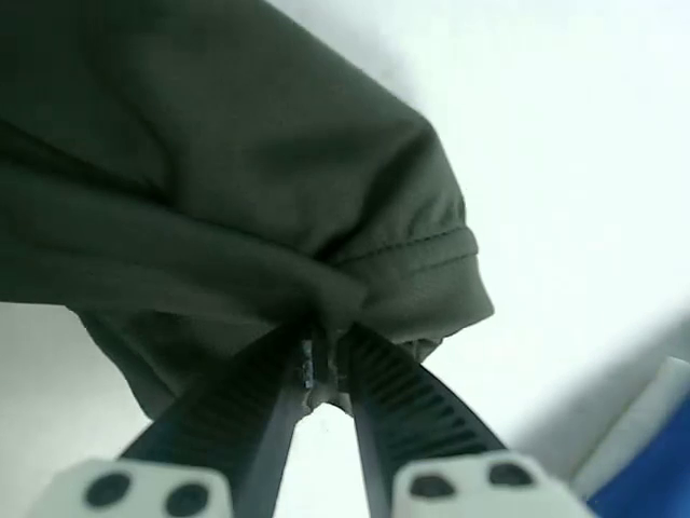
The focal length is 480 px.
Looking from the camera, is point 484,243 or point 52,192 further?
point 484,243

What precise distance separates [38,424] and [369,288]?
134mm

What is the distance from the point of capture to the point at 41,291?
0.141 m

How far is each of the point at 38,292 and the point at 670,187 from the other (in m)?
0.191

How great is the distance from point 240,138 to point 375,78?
4.2cm

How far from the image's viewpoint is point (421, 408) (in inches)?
3.77

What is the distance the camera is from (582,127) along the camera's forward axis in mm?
143

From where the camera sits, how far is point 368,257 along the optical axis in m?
0.137

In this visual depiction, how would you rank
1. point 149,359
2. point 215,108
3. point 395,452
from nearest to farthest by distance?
point 395,452
point 215,108
point 149,359

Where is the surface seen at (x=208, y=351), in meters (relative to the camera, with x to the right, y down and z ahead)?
(-0.046, 0.028, 0.151)

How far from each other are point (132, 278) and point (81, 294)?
0.015 meters

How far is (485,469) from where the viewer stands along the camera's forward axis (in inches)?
3.00

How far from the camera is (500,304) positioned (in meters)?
0.162

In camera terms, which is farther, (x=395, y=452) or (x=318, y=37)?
(x=318, y=37)

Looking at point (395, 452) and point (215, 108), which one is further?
point (215, 108)

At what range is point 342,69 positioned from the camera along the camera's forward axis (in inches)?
5.04

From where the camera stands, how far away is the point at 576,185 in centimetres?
14.8

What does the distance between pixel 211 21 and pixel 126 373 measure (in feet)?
0.355

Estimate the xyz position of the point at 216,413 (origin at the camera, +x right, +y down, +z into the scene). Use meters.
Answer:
(-0.027, 0.030, 0.093)

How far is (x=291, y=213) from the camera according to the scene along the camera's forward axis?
0.445 feet

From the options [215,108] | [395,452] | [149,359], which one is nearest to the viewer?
[395,452]

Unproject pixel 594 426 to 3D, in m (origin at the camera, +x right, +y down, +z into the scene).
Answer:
(0.087, 0.061, 0.178)

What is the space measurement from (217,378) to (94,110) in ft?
0.261
